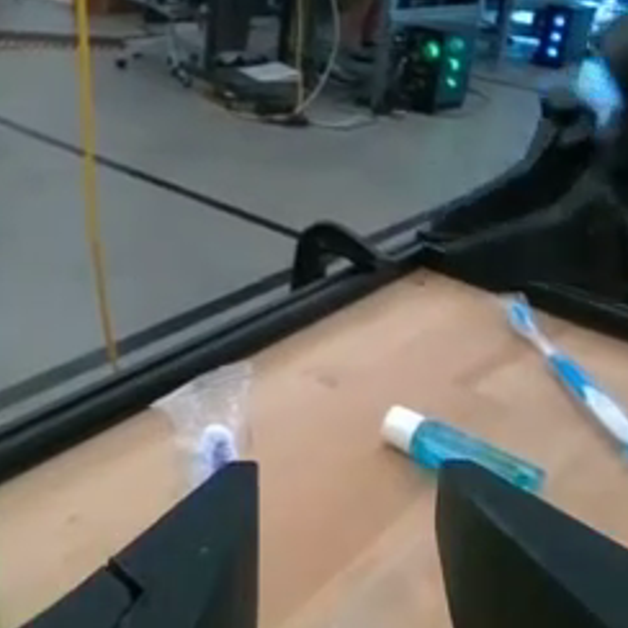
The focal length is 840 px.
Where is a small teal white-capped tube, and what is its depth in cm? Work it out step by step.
Location: (433, 441)
Edges: (385, 422), (532, 490)
Span in pixels = √((532 − 385)² + (490 − 422)²) = 162 px
Real span ≈ 8.8 cm
Distance = focal length × real span / span in pixels = 840 × 8.8 / 162 = 45.6 cm
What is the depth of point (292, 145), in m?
4.185
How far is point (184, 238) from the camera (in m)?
3.036
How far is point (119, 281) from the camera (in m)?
2.688
